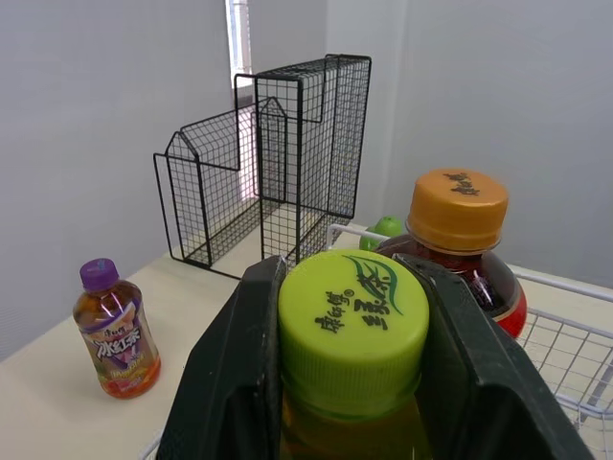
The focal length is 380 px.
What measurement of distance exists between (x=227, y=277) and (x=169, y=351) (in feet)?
0.485

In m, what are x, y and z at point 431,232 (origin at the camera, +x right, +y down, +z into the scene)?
(0.034, 0.000, 0.105)

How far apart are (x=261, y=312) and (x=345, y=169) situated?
2.260 feet

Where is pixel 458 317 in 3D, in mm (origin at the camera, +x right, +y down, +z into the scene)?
(27, 15, 67)

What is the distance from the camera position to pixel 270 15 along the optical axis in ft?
2.731

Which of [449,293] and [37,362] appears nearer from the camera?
[449,293]

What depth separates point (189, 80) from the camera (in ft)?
2.562

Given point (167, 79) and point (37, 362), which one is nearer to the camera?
point (37, 362)

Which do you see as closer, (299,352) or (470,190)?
(299,352)

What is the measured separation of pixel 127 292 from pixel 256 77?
272mm

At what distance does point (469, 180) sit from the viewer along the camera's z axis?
11.5 cm

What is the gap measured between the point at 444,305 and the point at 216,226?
663mm

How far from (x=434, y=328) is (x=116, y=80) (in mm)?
726

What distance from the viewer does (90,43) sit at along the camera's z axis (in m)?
0.588

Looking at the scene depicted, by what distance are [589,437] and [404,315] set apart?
1.340ft

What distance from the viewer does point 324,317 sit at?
71mm

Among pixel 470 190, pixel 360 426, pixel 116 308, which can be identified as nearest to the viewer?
pixel 360 426

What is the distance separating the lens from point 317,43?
818 millimetres

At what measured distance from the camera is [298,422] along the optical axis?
78mm

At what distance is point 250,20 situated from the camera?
85.5cm

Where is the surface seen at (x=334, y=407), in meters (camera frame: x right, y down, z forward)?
(0.005, 0.032, 0.070)

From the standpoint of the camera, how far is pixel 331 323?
7.0cm

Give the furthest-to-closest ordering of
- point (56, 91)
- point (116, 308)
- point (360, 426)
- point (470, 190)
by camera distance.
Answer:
point (56, 91), point (116, 308), point (470, 190), point (360, 426)
